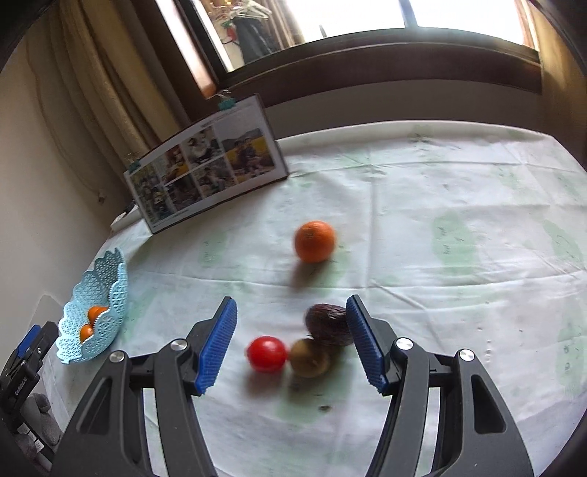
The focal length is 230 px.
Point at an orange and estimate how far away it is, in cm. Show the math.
Pixel: (314, 240)
Edges: (315, 220), (315, 262)
Apparent size = 262 - 220 = 42 px
Actual size ~ 3.7 cm
Depth = focal length * actual size / apparent size = 230 * 3.7 / 42 = 20.3 cm
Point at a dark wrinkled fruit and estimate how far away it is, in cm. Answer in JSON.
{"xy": [327, 327], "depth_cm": 12.7}
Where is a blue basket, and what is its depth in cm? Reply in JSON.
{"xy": [102, 285], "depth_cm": 30.2}
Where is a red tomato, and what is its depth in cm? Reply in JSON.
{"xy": [266, 353], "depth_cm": 13.9}
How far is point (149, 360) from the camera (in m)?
0.068
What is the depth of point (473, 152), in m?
0.230
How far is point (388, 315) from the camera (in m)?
0.148
